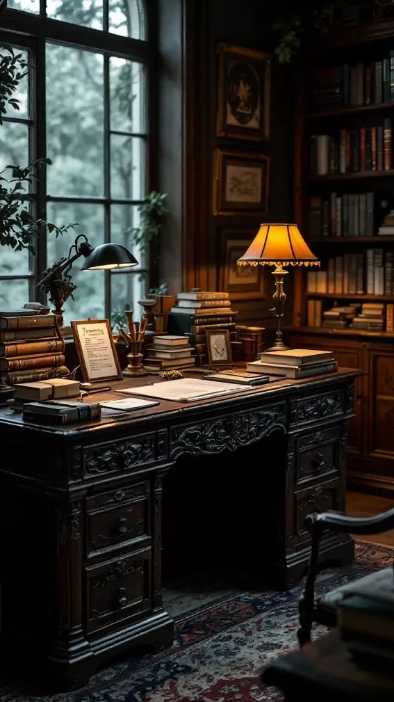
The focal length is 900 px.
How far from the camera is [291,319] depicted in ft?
18.5

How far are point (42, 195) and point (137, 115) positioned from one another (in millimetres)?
835

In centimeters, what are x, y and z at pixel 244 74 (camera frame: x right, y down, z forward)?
(27, -153, 500)

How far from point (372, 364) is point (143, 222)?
1576 millimetres

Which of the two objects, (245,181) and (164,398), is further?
(245,181)

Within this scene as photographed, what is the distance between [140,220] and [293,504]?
1744mm

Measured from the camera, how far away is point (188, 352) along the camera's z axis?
4.21 meters

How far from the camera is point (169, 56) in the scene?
15.6ft

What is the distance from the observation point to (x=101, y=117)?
449cm

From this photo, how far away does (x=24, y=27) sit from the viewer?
406 cm

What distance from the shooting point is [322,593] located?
3.83 metres

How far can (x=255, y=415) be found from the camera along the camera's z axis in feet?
12.1

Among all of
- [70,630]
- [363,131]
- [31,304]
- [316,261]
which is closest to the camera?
[70,630]

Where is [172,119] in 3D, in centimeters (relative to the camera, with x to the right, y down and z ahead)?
(-13, -122, 476)

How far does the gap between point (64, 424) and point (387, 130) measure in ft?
9.89

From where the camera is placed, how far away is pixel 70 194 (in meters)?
4.37

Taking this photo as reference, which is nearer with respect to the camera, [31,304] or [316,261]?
[31,304]

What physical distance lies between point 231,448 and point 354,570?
1031 millimetres

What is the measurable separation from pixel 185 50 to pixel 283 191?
1141 millimetres

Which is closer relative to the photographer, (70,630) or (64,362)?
(70,630)

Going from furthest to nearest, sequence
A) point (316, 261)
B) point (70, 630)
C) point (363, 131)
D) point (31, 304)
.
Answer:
point (363, 131) > point (316, 261) > point (31, 304) > point (70, 630)

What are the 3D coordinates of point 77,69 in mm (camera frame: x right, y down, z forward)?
(-577, -1356, 4355)

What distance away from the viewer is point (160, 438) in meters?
3.27
